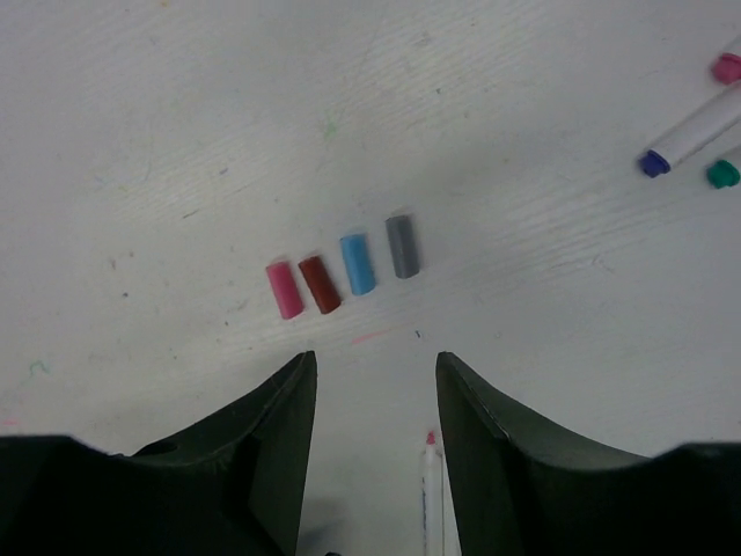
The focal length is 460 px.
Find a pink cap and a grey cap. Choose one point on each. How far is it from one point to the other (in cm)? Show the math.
Pink cap: pixel (284, 286), depth: about 25.0 cm
Grey cap: pixel (400, 228), depth: about 22.6 cm
Offset in the image plane: about 6.9 cm
Depth offset = 25.0 - 22.6 = 2.4 cm
Distance = sqrt(offset in the image plane^2 + depth offset^2) = sqrt(6.9^2 + 2.4^2) = 7.3 cm
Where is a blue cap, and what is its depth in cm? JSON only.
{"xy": [652, 165], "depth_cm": 20.2}
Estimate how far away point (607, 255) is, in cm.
22.2
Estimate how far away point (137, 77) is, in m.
0.23
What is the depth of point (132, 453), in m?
0.32
